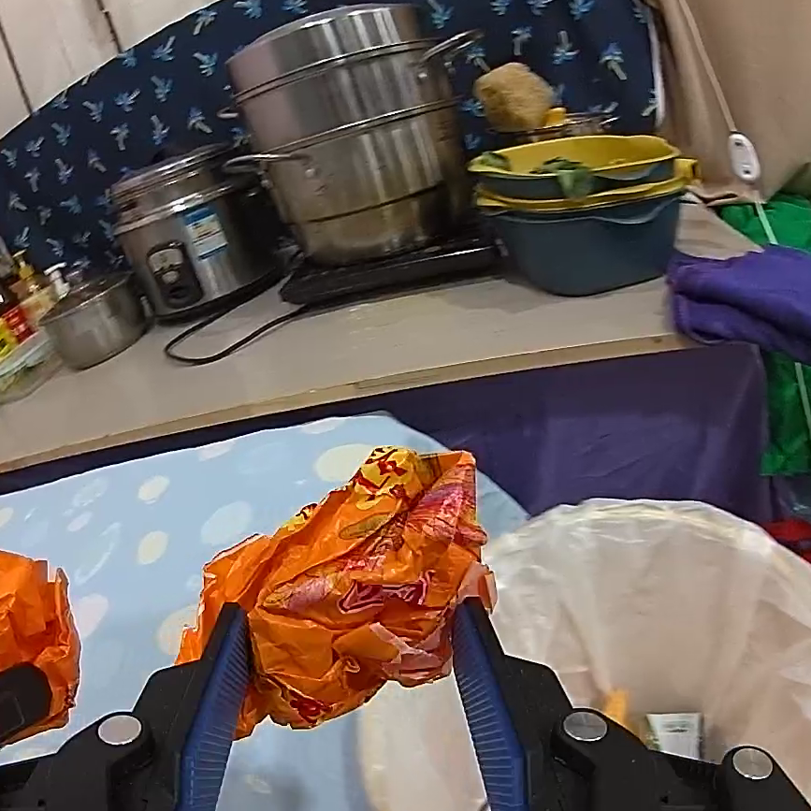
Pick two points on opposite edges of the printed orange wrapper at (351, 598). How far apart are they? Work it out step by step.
True size ~ 4.4 cm
Opposite edges: (295, 515), (411, 687)
Apparent size = sqrt((411 - 295)**2 + (687 - 515)**2) = 207 px
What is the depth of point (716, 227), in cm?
62.5
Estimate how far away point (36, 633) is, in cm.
14.9
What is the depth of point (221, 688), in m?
0.090
